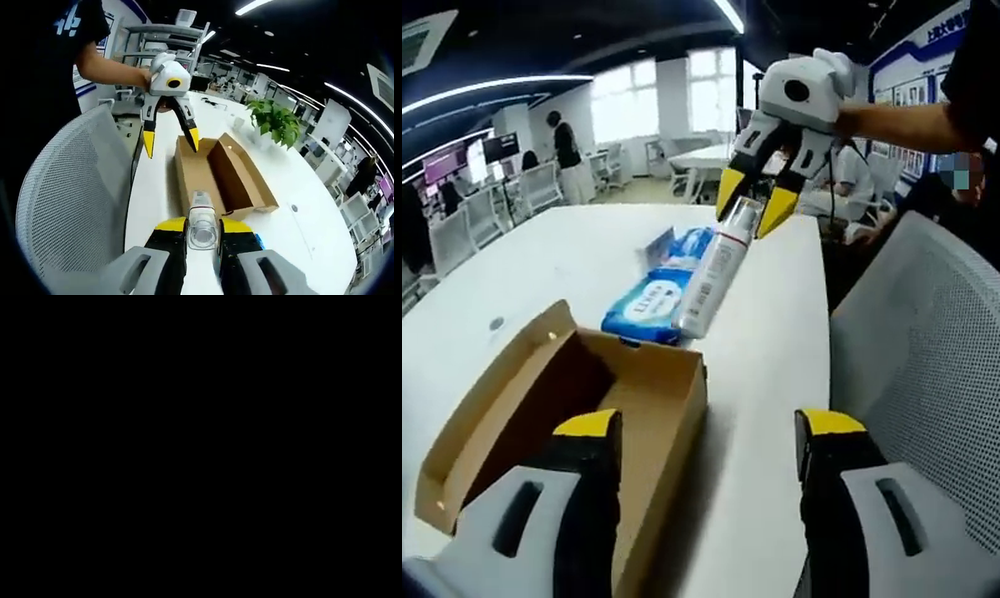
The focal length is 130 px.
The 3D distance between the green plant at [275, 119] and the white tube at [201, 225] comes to 0.678 metres.
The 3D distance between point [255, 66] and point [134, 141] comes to 6.131 metres.
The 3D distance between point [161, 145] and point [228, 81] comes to 6.334 metres.
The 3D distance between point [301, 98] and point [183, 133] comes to 6.442 metres.
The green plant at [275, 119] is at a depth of 0.594 metres.
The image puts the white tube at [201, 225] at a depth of 0.097 metres.
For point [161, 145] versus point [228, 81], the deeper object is point [228, 81].
